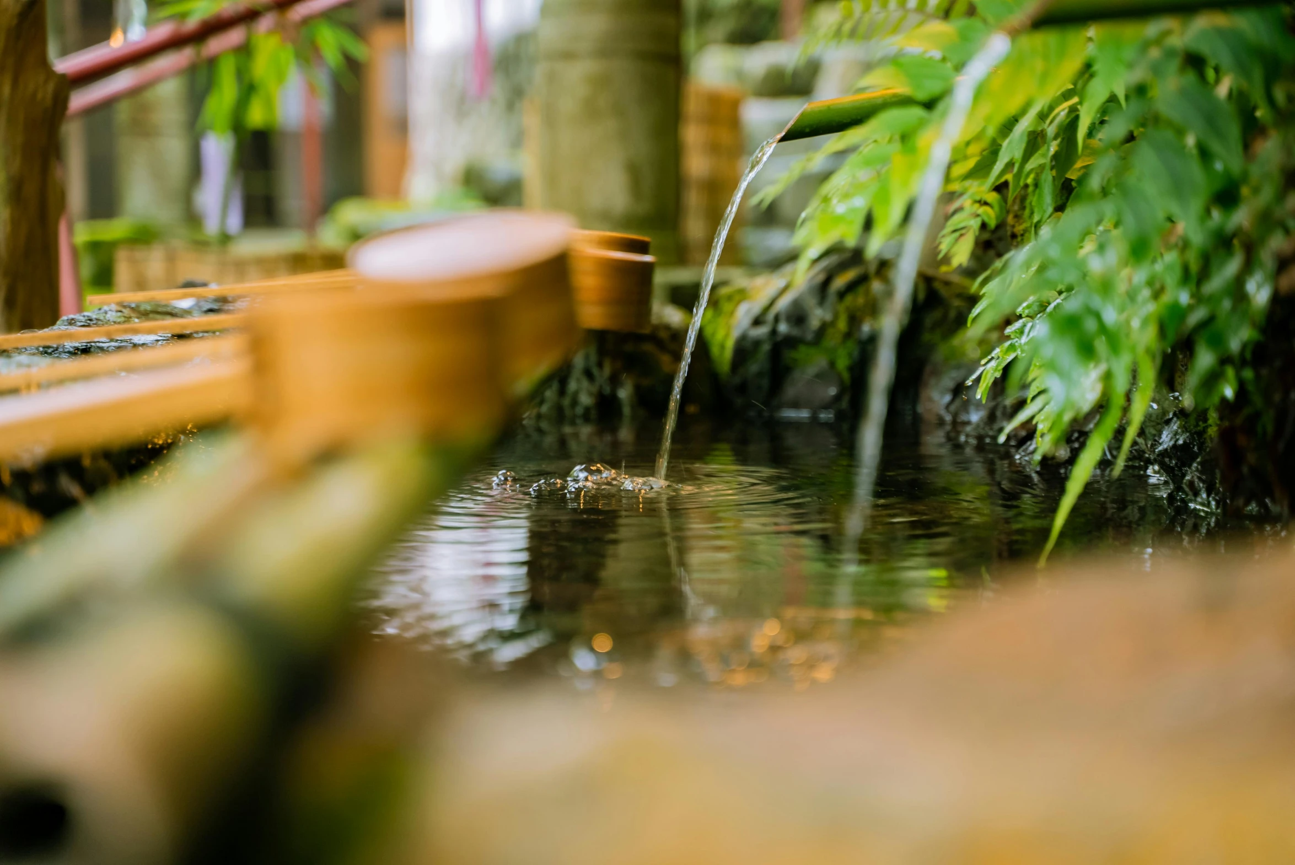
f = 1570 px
Prompt: Please tell me the depth of the green bamboo pipe at pixel (842, 113) as seen from the camera.
Response: 101.7 centimetres

Prompt: depth check: the small wooden cup at pixel (611, 289) beyond pixel (158, 707)? (yes/no)
Response: yes

Prompt: How far does pixel (321, 390) lie from the point of view of this shot?
Response: 70.7 centimetres

Prompt: How far is pixel (411, 426) from where the picture was taken?
Response: 72.0 centimetres

